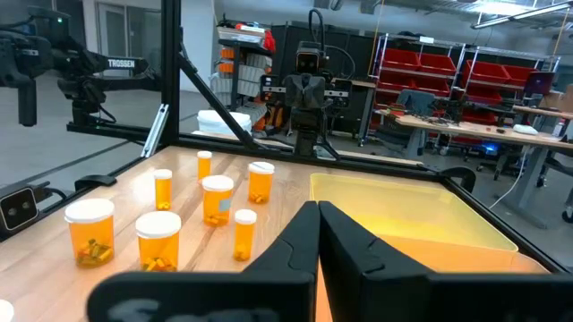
### Does nudging the cap at pixel (88, 210) on its right side, as the camera sees it, move it farther or closer, relative to the small bottle at pixel (245, 216)?
farther

### To approach the small bottle at pixel (245, 216) from the side facing the cap at pixel (88, 210), do I come in from the right or left, in the camera view?
left

